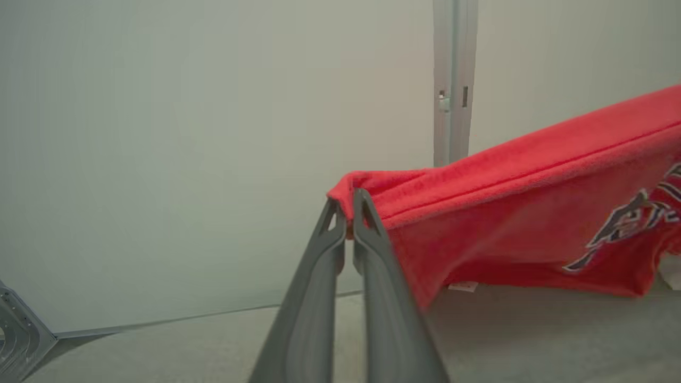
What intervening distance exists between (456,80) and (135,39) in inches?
19.55

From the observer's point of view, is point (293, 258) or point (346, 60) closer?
point (346, 60)

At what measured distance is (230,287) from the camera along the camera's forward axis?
541 millimetres

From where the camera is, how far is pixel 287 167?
0.45 m

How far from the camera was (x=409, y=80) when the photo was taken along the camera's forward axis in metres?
0.41

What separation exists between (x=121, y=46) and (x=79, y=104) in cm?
12.4

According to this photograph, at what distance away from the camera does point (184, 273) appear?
52.4cm

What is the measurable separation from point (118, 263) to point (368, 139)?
566 mm

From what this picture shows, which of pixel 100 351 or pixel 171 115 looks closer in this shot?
pixel 100 351

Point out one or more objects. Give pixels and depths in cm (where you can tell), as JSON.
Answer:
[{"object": "garment", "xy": [511, 213]}, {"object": "vertical metal post", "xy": [452, 80], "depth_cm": 41.8}, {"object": "metal bracket", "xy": [21, 335]}]

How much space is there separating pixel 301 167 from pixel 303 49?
18.8 cm

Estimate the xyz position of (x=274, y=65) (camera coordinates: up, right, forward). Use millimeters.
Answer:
(176, -103, 395)

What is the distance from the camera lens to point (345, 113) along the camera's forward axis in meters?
0.43

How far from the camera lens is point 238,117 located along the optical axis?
1.374ft

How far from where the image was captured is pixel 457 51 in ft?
1.33

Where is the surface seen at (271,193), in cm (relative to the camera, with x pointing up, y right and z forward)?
(-2.5, -12.8, 47.0)

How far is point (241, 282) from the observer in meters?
0.54

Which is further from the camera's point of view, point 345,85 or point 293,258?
point 293,258
